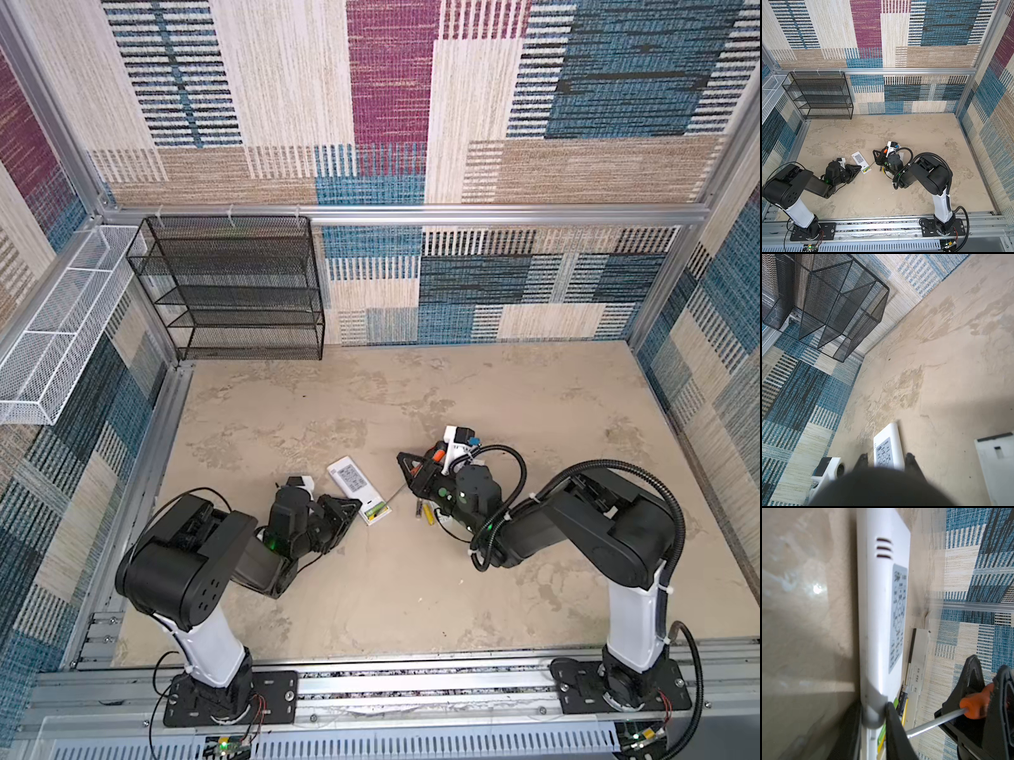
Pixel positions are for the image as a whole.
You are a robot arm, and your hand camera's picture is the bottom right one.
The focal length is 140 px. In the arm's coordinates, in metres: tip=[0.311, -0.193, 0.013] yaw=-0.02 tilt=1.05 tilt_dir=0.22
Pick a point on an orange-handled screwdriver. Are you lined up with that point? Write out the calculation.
Orange-handled screwdriver: pixel (975, 701)
Going straight down, the gripper lands at: (859, 705)
Error right in the picture ≈ 0.098 m
Error up in the picture ≈ -0.034 m, ignoring height (the point only appears above the landing spot because of the viewpoint)
Picture right, in the arm's axes = (cos(yaw), sin(yaw)) = (cos(-0.02), sin(-0.02)) = (1.000, -0.020)
Picture up, in the arm's axes = (-sin(yaw), cos(yaw)) = (0.020, 1.000)
Move = error right · picture right + error up · picture up = 0.098 · (1.000, -0.020) + (-0.034) · (0.020, 1.000) = (0.097, -0.036) m
Goal = tip + move = (0.311, -0.193) + (0.097, -0.036) = (0.408, -0.229) m
Length of the move = √(0.097² + (-0.036)²) = 0.103 m
Lined up (within 0.02 m)? 0.103 ≥ 0.02, so no
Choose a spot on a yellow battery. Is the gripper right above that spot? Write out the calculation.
Yellow battery: pixel (903, 697)
Going straight down, the gripper lands at: (859, 705)
Error right in the picture ≈ 0.098 m
Error up in the picture ≈ -0.062 m, ignoring height (the point only appears above the landing spot because of the viewpoint)
Picture right, in the arm's axes = (cos(yaw), sin(yaw)) = (cos(-0.02), sin(-0.02)) = (1.000, -0.020)
Picture up, in the arm's axes = (-sin(yaw), cos(yaw)) = (0.020, 1.000)
Move = error right · picture right + error up · picture up = 0.098 · (1.000, -0.020) + (-0.062) · (0.020, 1.000) = (0.097, -0.064) m
Goal = tip + move = (0.311, -0.193) + (0.097, -0.064) = (0.408, -0.257) m
Length of the move = √(0.097² + (-0.064)²) = 0.116 m
Lined up (within 0.02 m)? 0.116 ≥ 0.02, so no
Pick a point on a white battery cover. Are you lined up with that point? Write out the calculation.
White battery cover: pixel (917, 661)
Going straight down, the gripper lands at: (859, 705)
Error right in the picture ≈ 0.133 m
Error up in the picture ≈ -0.023 m, ignoring height (the point only appears above the landing spot because of the viewpoint)
Picture right, in the arm's axes = (cos(yaw), sin(yaw)) = (cos(-0.02), sin(-0.02)) = (1.000, -0.020)
Picture up, in the arm's axes = (-sin(yaw), cos(yaw)) = (0.020, 1.000)
Move = error right · picture right + error up · picture up = 0.133 · (1.000, -0.020) + (-0.023) · (0.020, 1.000) = (0.133, -0.026) m
Goal = tip + move = (0.311, -0.193) + (0.133, -0.026) = (0.444, -0.219) m
Length of the move = √(0.133² + (-0.026)²) = 0.136 m
Lined up (within 0.02 m)? 0.136 ≥ 0.02, so no
